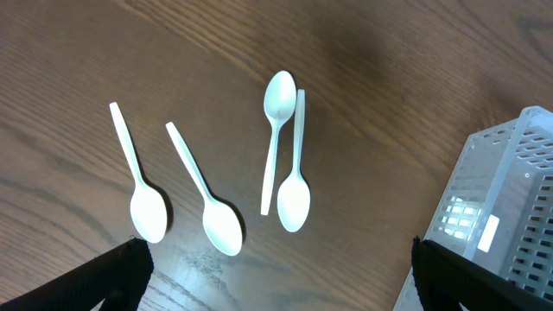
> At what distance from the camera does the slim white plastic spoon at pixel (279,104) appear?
0.33m
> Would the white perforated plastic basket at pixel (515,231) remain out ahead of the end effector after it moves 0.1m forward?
yes
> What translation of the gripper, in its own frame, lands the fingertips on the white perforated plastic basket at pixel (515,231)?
right 0.29m / down 0.16m / forward 0.20m
